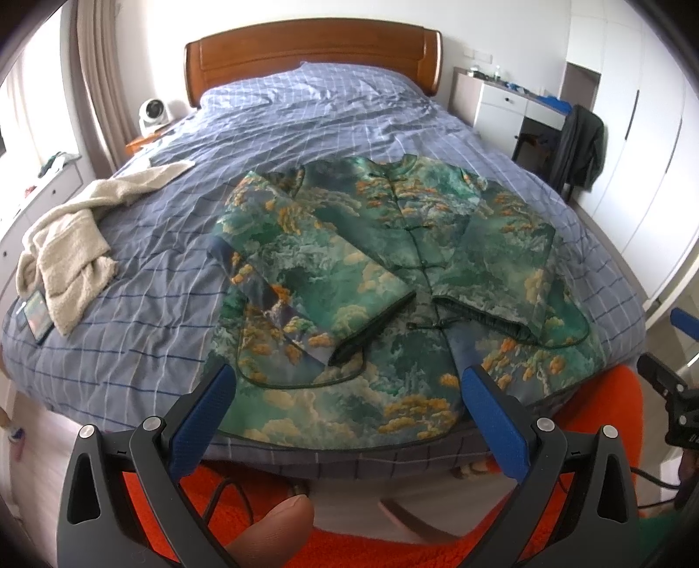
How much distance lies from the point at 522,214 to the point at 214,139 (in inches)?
39.94

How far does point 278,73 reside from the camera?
134.9cm

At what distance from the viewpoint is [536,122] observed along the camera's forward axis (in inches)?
54.17

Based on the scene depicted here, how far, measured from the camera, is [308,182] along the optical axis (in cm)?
50.6

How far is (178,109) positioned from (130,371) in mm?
2316

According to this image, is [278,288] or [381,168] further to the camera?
[381,168]

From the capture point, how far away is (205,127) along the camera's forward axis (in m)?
0.947

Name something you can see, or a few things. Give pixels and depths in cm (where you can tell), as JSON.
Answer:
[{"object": "green cloud-patterned jacket", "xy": [393, 279], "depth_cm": 32.8}, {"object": "blue checked bedsheet", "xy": [306, 122], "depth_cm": 91.2}, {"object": "cream fleece garment", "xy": [70, 244]}]

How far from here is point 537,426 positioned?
0.202 ft

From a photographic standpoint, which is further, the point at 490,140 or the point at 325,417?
the point at 490,140

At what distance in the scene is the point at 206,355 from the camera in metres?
0.297

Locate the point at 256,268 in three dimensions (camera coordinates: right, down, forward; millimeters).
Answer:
(-110, -28, 314)

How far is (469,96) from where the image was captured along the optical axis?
141.2 centimetres

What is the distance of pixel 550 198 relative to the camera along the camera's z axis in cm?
57.2

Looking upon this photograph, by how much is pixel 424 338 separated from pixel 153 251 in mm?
491

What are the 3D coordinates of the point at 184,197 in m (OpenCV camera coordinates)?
(-0.384, -0.223, 0.524)

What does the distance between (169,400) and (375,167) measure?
581 millimetres

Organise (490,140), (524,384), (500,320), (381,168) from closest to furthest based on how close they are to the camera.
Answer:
(524,384)
(500,320)
(381,168)
(490,140)
